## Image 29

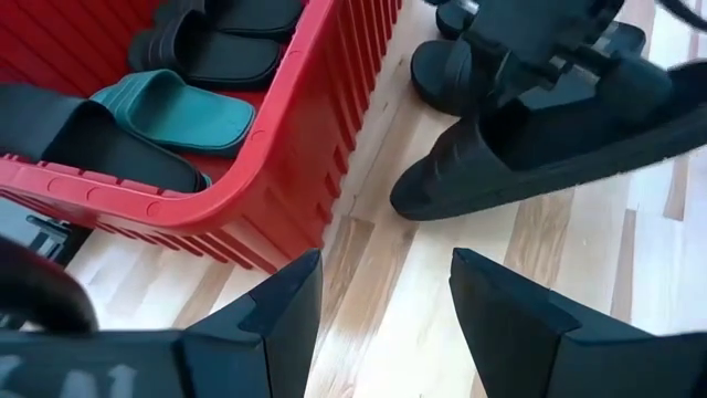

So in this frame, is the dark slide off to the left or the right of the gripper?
right

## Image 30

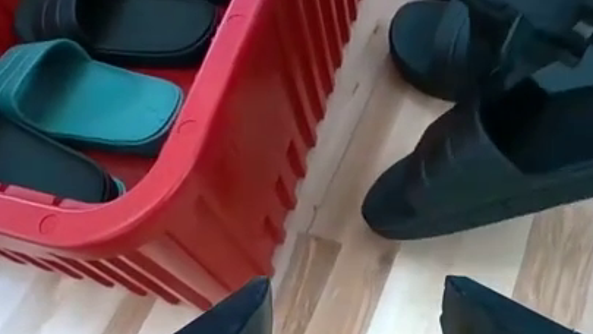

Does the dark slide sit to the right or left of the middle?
right

